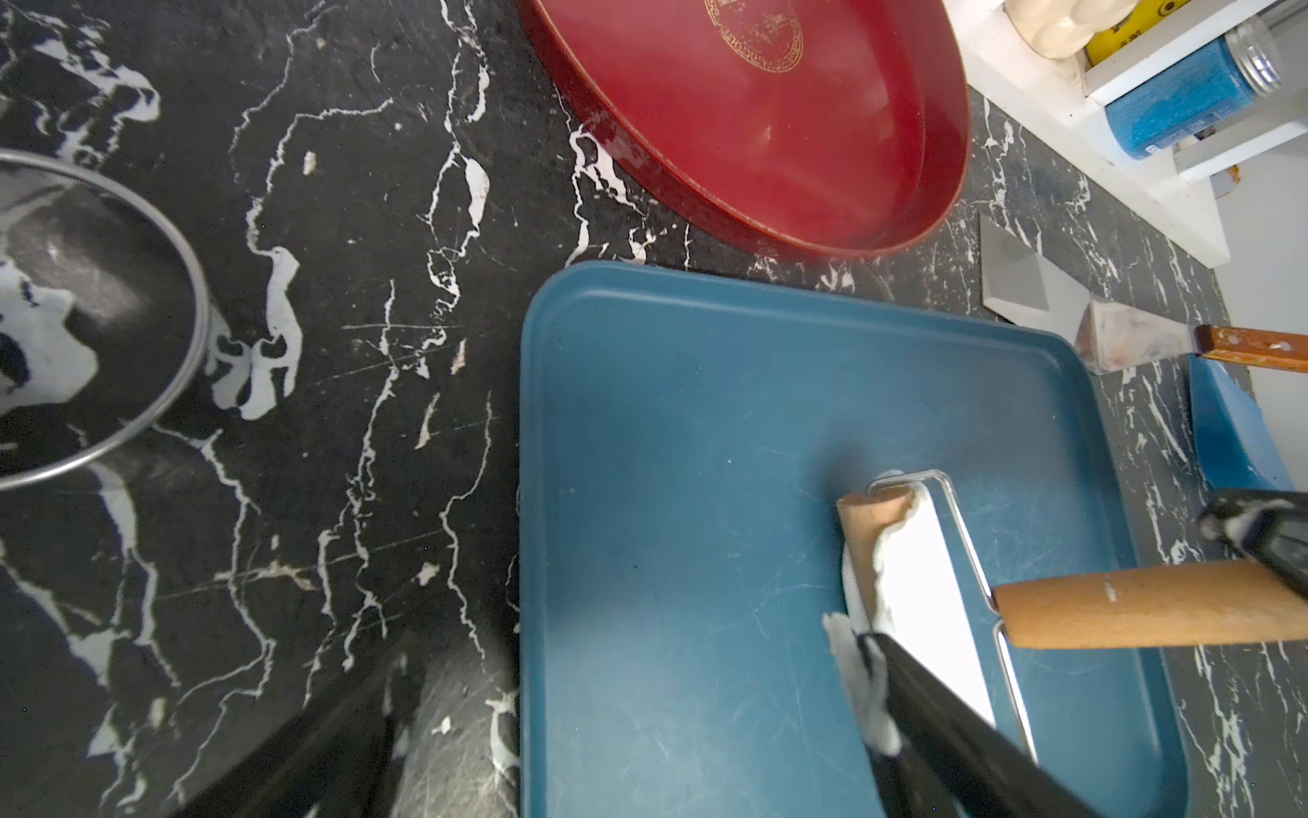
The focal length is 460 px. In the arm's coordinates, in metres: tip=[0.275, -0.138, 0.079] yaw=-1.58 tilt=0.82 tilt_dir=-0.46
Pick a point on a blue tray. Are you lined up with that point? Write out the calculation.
Blue tray: at (719, 401)
Going straight down, the gripper lands at: (558, 606)
Error right in the picture ≈ 0.067 m
Error up in the picture ≈ 0.073 m
Picture right, in the arm's axes = (cos(yaw), sin(yaw)) = (cos(-1.58), sin(-1.58)) = (-0.009, -1.000)
Picture up, in the arm's axes = (-sin(yaw), cos(yaw)) = (1.000, -0.009)
Move = error right × picture right + error up × picture up = 0.067 × (-0.009, -1.000) + 0.073 × (1.000, -0.009) = (0.072, -0.068) m
Goal = tip + move = (0.275, -0.138) + (0.072, -0.068) = (0.347, -0.206) m
Distance to move = √(0.072² + (-0.068)²) = 0.099 m
Lined up (within 0.02 m)? 0.099 ≥ 0.02, so no
